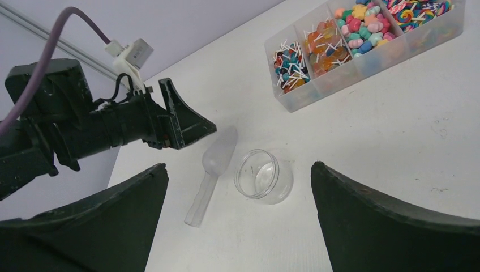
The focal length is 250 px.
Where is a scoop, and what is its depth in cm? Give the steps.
Position in the image: (217, 155)
Edge pixels: (185, 223), (231, 126)
Size in the image = sqrt((231 - 185)^2 + (223 - 126)^2) = 107 px
Real size: about 23.9 cm
Depth = focal length * real size / size in the image = 250 * 23.9 / 107 = 55.8 cm
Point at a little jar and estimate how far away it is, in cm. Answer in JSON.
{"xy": [264, 175], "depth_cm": 46.3}
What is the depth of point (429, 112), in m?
0.336
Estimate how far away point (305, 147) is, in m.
0.434
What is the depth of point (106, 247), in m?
0.083
